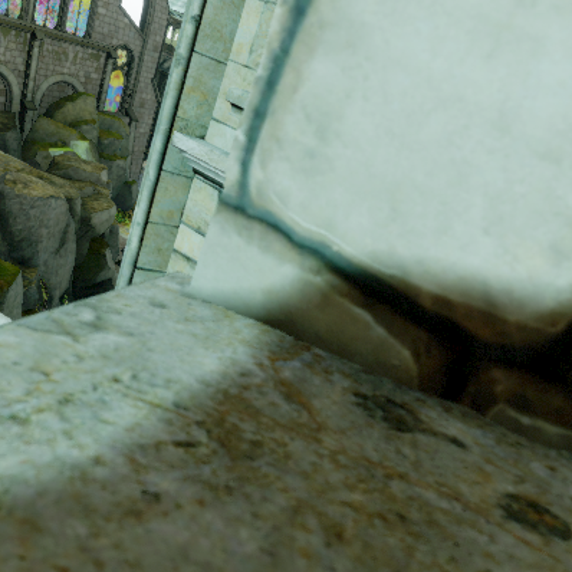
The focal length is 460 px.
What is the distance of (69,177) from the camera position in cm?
2364

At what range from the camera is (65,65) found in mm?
31907

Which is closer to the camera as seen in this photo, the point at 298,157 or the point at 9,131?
the point at 298,157

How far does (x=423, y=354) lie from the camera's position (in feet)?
1.67

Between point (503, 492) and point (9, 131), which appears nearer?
point (503, 492)

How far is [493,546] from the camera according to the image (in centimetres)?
33

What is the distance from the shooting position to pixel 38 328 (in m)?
0.50

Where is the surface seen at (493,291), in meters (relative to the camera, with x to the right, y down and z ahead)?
(0.21, 0.00, 0.45)

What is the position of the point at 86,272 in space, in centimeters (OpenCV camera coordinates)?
(-927, -73, 2253)

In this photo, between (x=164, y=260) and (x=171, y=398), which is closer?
(x=171, y=398)

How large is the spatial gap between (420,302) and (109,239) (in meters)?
28.2

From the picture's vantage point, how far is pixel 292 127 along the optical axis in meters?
0.50

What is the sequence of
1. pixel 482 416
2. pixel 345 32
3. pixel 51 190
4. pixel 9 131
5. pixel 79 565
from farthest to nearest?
pixel 9 131 → pixel 51 190 → pixel 482 416 → pixel 345 32 → pixel 79 565

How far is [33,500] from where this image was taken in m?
0.31

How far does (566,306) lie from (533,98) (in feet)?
0.65

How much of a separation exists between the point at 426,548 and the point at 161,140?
3.69m

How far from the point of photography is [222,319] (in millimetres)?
591

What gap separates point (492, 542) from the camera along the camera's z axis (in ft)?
1.10

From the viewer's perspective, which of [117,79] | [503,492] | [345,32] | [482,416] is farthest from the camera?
[117,79]

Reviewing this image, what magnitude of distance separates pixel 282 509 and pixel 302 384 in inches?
6.4

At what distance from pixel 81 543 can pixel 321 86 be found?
44cm

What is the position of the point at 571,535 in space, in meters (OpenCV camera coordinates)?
(0.22, 0.19, 0.35)

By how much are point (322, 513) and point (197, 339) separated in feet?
0.84
